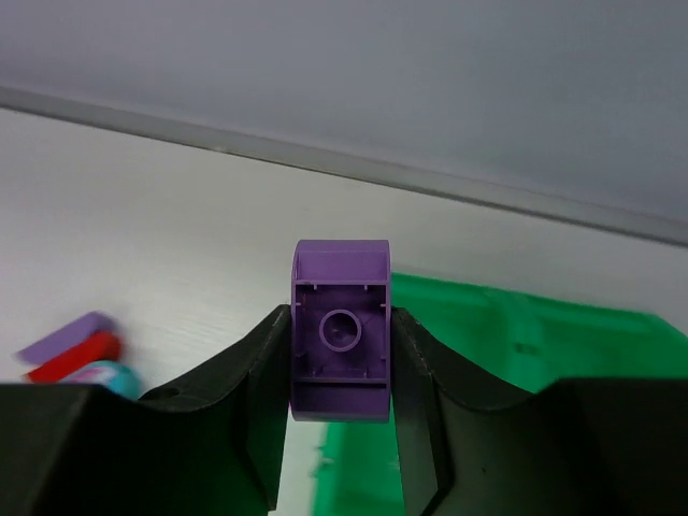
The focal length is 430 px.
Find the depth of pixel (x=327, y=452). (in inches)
10.1

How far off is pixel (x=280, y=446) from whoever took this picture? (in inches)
4.5

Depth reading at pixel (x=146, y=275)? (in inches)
14.8

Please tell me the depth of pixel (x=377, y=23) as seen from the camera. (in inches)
11.4

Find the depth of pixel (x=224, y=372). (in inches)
3.4

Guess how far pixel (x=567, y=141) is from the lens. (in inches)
13.5

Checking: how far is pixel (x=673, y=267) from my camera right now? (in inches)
15.0

